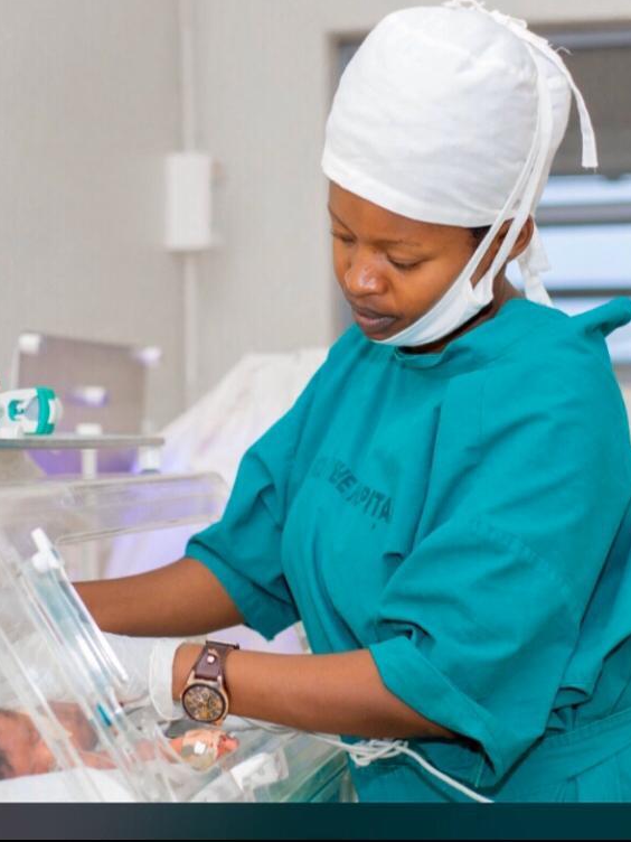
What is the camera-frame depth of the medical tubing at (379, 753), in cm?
131.0
